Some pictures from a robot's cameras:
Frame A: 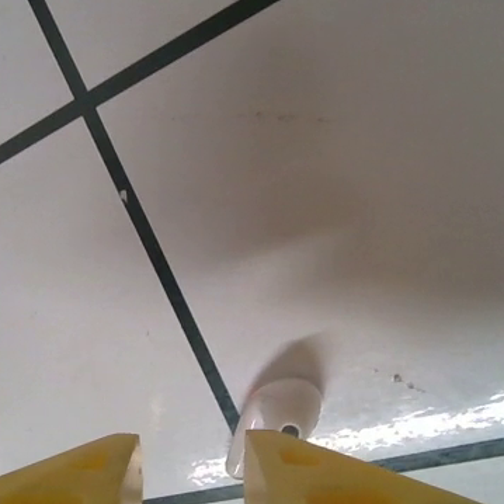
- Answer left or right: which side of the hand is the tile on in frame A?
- Left.
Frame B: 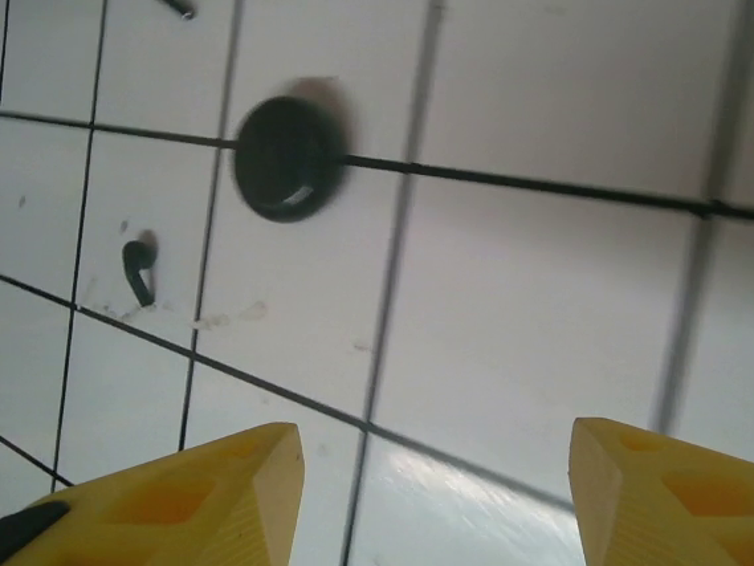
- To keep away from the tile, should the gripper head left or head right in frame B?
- Left.
